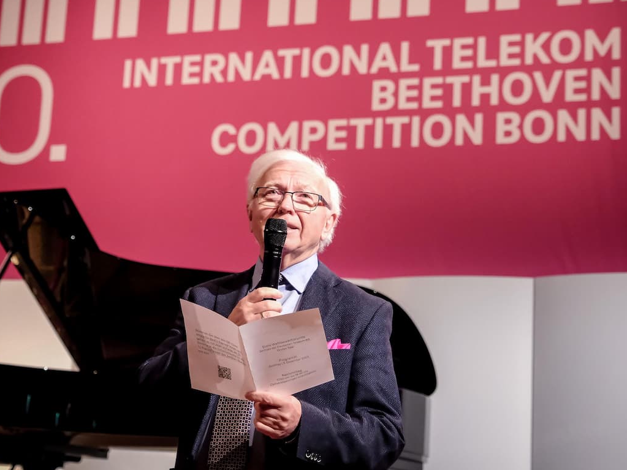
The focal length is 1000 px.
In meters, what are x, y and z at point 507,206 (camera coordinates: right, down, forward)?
(0.98, -0.15, 5.08)

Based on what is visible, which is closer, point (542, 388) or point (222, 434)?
point (222, 434)

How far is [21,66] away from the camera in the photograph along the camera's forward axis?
582 cm

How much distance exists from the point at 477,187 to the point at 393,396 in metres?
3.26

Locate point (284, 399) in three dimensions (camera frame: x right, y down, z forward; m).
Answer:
(-0.05, 0.29, 1.77)

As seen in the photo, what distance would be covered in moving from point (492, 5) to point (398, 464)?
2.51 metres

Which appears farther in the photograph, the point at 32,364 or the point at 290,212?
the point at 32,364

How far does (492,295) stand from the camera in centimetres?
492

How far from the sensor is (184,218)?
5481 millimetres

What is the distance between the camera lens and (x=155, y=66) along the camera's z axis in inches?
223

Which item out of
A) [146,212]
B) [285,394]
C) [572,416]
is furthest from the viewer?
[146,212]

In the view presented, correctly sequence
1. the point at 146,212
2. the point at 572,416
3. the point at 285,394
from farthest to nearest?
the point at 146,212 → the point at 572,416 → the point at 285,394

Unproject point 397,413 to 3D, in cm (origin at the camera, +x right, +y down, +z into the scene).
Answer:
(17, 35, 198)

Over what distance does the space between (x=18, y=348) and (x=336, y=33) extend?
2.46 metres

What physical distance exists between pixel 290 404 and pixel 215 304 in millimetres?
400

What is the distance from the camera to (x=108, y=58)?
5.75 meters

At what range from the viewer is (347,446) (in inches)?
72.6

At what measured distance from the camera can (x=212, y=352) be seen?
1774 mm

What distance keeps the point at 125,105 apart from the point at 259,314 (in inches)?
161

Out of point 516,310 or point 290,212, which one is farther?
point 516,310

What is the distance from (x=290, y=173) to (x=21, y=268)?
6.79 ft

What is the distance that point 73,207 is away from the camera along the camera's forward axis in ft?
12.1

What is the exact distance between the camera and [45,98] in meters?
5.75
